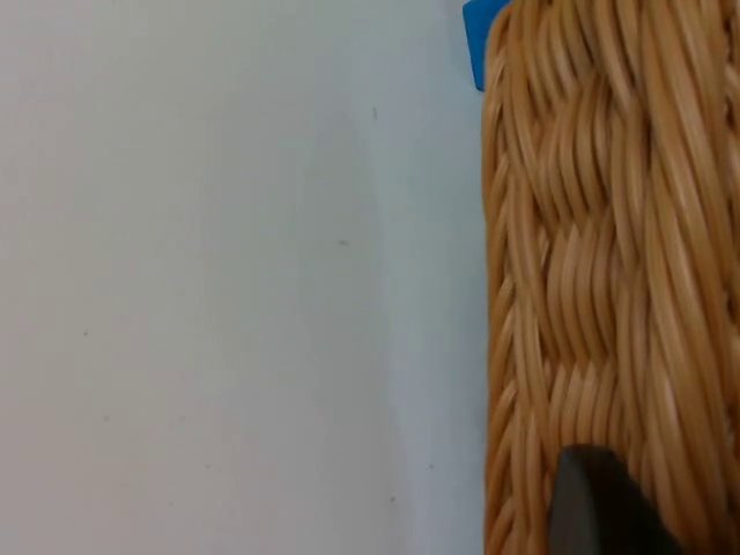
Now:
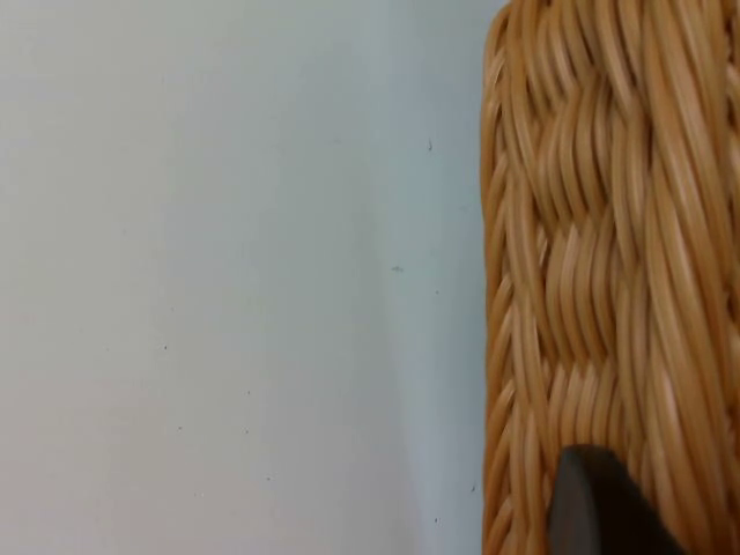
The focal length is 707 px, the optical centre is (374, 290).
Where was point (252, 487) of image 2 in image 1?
[187, 479]
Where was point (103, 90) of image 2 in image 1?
[6, 57]
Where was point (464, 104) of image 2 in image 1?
[414, 65]
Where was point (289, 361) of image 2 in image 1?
[226, 344]
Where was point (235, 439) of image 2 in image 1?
[166, 430]
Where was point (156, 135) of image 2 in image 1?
[68, 104]
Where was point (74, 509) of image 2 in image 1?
out of view
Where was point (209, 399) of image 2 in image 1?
[136, 388]
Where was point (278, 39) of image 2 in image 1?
out of view
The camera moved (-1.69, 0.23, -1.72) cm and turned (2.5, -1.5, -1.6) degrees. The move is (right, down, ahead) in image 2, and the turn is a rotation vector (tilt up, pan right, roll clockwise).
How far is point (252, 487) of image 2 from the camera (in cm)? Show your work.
Match in image 1: (187, 479)
Lens distortion: small
Without the rotation = (187, 479) rotated by (-2.5, 1.5, 1.6) degrees = (199, 506)
Parallax in x = 199 - 252 = -53 px
Pixels from centre = 199 - 374 = -175 px
Depth = (focal length · move right - pixels from centre · move ahead) / parallax = (707 · (-1.69) - (-175) · (-1.72)) / (-53) = (-1194.83 - 301) / (-53) = -1495.83 / (-53) = 28.2 cm
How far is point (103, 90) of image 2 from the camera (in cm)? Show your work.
Match in image 1: (6, 57)
Lens distortion: small
Without the rotation = (6, 57) rotated by (-2.5, 1.5, 1.6) degrees = (40, 84)
Parallax in x = 40 - 103 = -63 px
Pixels from centre = 40 - 374 = -334 px
Depth = (focal length · move right - pixels from centre · move ahead) / parallax = (707 · (-1.69) - (-334) · (-1.72)) / (-63) = (-1194.83 - 574.48) / (-63) = -1769.31 / (-63) = 28.1 cm
